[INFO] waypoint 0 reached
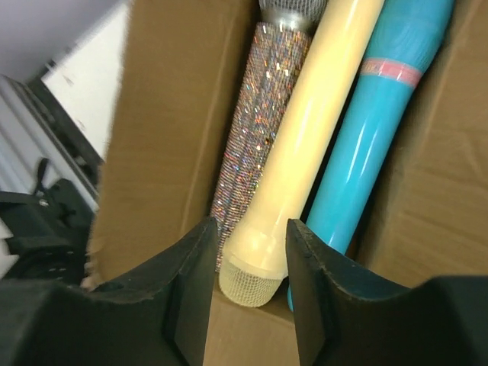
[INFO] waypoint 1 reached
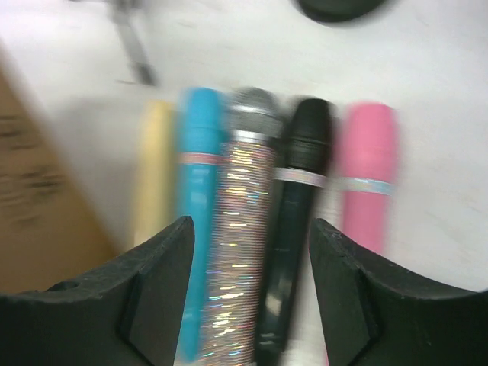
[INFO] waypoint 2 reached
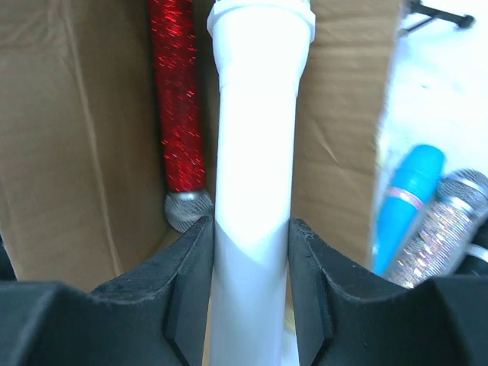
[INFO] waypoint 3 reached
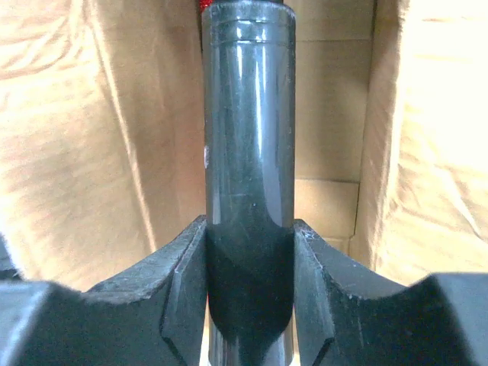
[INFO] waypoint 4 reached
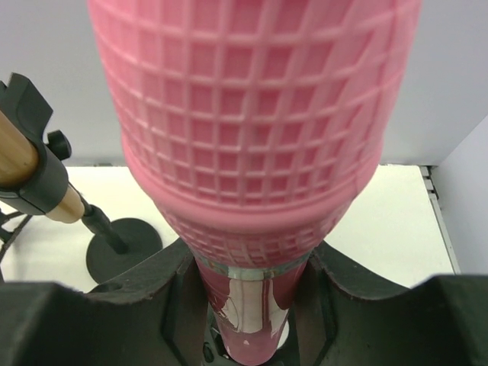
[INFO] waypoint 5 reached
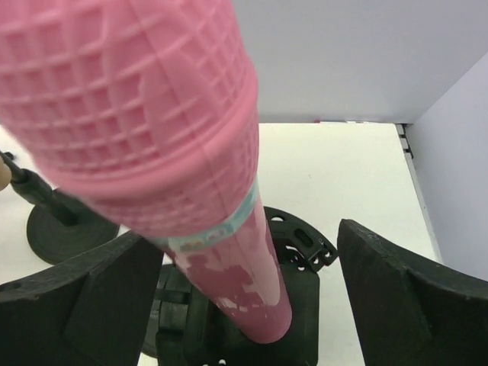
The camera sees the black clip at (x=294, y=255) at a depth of 18 centimetres.
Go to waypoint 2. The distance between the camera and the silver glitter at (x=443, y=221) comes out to 31 centimetres.
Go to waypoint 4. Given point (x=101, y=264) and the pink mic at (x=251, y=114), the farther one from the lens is point (x=101, y=264).
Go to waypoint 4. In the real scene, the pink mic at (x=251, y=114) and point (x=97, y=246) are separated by 51 centimetres, point to point.
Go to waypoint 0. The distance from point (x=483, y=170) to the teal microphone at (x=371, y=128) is 6 centimetres.
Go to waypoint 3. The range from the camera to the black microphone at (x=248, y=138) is 11 centimetres.
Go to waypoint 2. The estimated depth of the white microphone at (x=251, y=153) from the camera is 13 centimetres.
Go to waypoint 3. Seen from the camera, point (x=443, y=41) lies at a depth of 11 centimetres.
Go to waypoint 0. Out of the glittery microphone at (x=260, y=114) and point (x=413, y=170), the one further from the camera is the glittery microphone at (x=260, y=114).
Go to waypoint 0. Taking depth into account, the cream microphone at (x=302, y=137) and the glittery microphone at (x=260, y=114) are 4 centimetres apart.
